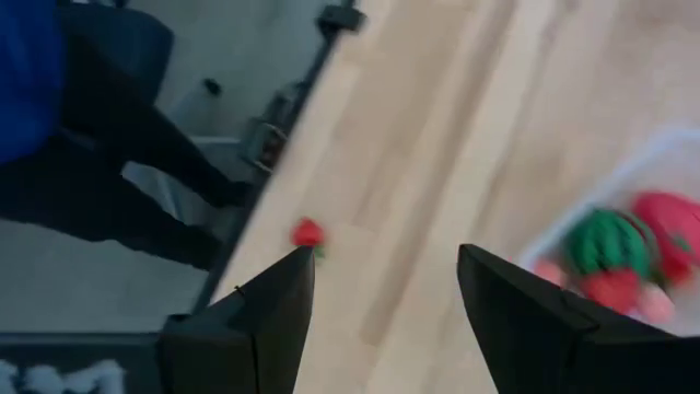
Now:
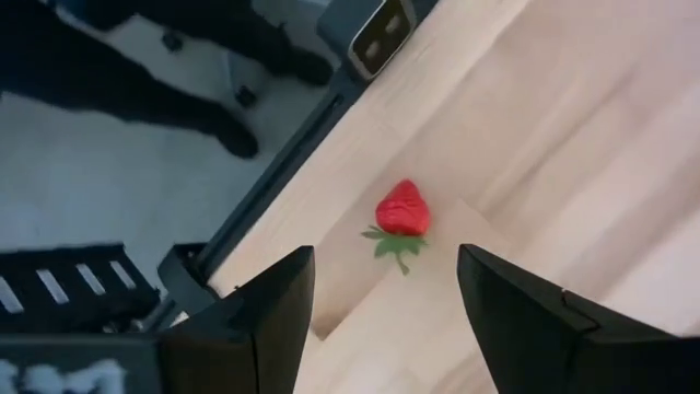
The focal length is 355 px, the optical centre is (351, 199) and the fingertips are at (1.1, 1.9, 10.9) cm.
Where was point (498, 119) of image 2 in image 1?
[344, 171]
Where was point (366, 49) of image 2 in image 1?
[264, 157]
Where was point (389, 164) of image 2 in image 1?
[295, 212]
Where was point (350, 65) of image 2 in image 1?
[258, 167]
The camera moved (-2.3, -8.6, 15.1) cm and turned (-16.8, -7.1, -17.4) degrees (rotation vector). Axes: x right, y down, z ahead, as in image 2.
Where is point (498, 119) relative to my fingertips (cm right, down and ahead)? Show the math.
Same point in image 1: (344, 171)
Lens distortion: small
Corrected for the turn = (344, 171) rotated by (16.8, 7.1, 17.4) degrees = (415, 68)
Disparity in x = 415 - 498 = -83 px
Pixels from centre = 415 - 351 = 64 px
Depth = (focal length * move right - pixels from centre * move ahead) / disparity = (355 * (-2.3) - 64 * 15.1) / (-83) = (-816.5 - 966.4) / (-83) = -1782.9 / (-83) = 21.5 cm
Right of the camera = (x - centre x) * depth / focal length = (498 - 351) * 21.5 / 355 = 8.9 cm
Down from the camera = (y - centre y) * depth / focal length = (119 - 199) * 21.5 / 355 = -4.8 cm
Offset = (right, down, depth) - fingertips = (8.9, -4.8, 21.5) - (1.1, 1.9, 10.9) = (7.8, -6.7, 10.6) cm
Would closing now pinch that exact spot? no
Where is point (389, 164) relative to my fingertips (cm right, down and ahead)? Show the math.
Same point in image 1: (295, 212)
Lens distortion: small
Corrected for the turn = (295, 212) rotated by (16.8, 7.1, 17.4) degrees = (353, 96)
Disparity in y = 96 - 164 = -68 px
Pixels from centre = 96 - 199 = -103 px
Depth = (focal length * move down - pixels from centre * move ahead) / disparity = (355 * (-8.6) - (-103) * 15.1) / (-68) = (-3053 - (-1555.3)) / (-68) = -1497.7 / (-68) = 22.0 cm
Right of the camera = (x - centre x) * depth / focal length = (389 - 351) * 22.0 / 355 = 2.4 cm
Down from the camera = (y - centre y) * depth / focal length = (164 - 199) * 22.0 / 355 = -2.2 cm
Offset = (right, down, depth) - fingertips = (2.4, -2.2, 22.0) - (1.1, 1.9, 10.9) = (1.3, -4.1, 11.1) cm
Would closing now pinch that exact spot? no
